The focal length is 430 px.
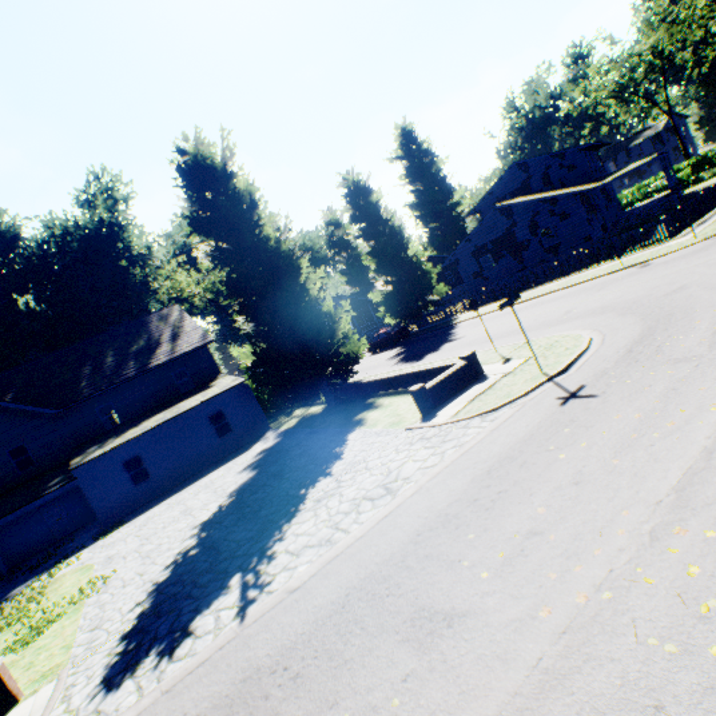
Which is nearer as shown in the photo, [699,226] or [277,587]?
[277,587]

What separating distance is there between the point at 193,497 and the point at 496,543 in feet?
51.4

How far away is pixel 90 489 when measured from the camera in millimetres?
21473

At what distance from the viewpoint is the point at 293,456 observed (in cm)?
1702

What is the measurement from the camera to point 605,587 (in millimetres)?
4753

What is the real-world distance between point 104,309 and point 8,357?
8547 millimetres

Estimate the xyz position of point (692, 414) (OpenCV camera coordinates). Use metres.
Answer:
(5.38, 0.92, 7.10)

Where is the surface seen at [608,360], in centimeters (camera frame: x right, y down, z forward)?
(635, 6, 1113)

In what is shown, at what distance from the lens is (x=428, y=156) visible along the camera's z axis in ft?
204

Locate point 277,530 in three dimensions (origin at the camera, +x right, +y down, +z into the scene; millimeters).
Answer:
(-2013, 4281, 10423)

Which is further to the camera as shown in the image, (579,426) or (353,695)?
(579,426)

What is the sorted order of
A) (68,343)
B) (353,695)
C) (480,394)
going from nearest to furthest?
1. (353,695)
2. (480,394)
3. (68,343)

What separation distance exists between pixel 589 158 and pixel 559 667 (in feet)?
158

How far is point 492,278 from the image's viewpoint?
37.2 meters

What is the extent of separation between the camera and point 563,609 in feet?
15.5

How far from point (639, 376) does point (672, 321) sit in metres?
3.38

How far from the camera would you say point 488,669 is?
14.5 ft

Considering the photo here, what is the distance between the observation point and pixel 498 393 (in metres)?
12.3

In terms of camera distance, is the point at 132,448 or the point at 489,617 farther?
the point at 132,448

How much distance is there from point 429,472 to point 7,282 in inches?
1753

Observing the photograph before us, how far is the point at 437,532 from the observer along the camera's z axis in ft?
23.7

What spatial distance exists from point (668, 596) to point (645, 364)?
6.81 meters

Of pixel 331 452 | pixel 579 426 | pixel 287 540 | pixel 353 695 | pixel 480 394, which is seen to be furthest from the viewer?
pixel 331 452
